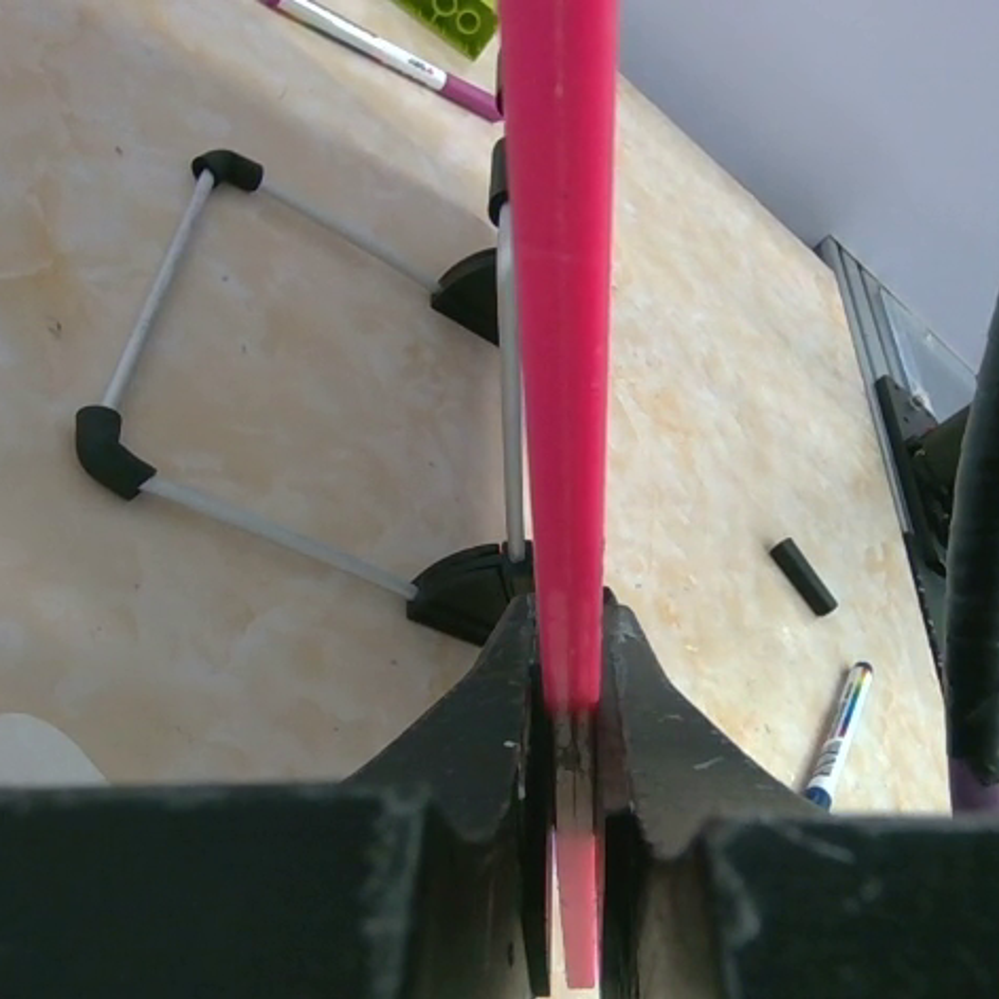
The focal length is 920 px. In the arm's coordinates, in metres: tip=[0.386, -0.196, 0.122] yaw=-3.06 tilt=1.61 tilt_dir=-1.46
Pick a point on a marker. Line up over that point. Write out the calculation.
Marker: pixel (839, 739)
Going straight down, the gripper lands at: (290, 850)
Offset right in the image: about 0.226 m
Offset up in the image: about 0.105 m
Image right, in the arm's axes = (cos(yaw), sin(yaw)) = (cos(-3.06), sin(-3.06)) = (-0.997, -0.082)
Image up, in the arm's axes = (-sin(yaw), cos(yaw)) = (0.082, -0.997)
Move = offset right * image right + offset up * image up = 0.226 * (-0.997, -0.082) + 0.105 * (0.082, -0.997) = (-0.217, -0.123) m
Goal = tip + move = (0.386, -0.196) + (-0.217, -0.123) = (0.169, -0.319) m
Length of the move = sqrt((-0.217)^2 + (-0.123)^2) = 0.249 m
Lined up before moving (within 0.02 m)? 0.249 >= 0.02, so no
